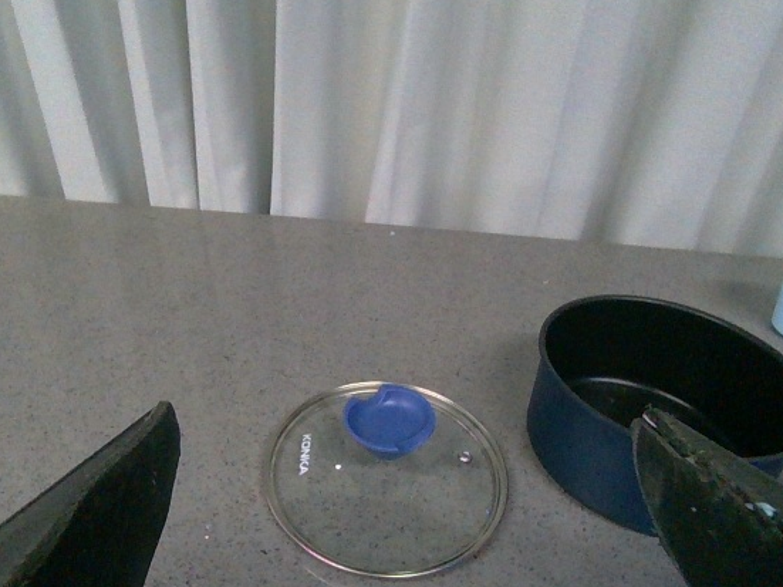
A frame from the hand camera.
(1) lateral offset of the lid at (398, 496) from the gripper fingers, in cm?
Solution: right: 2.5
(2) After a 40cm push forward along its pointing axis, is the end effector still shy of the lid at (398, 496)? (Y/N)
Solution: N
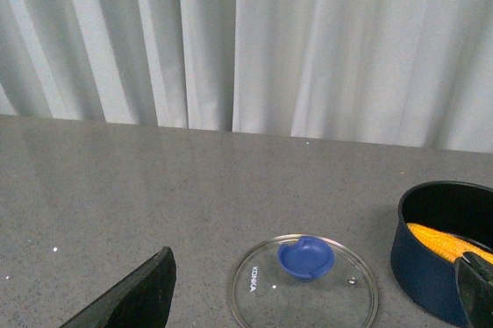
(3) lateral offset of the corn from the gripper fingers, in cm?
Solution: right: 17.0
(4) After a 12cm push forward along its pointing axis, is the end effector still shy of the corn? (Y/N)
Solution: Y
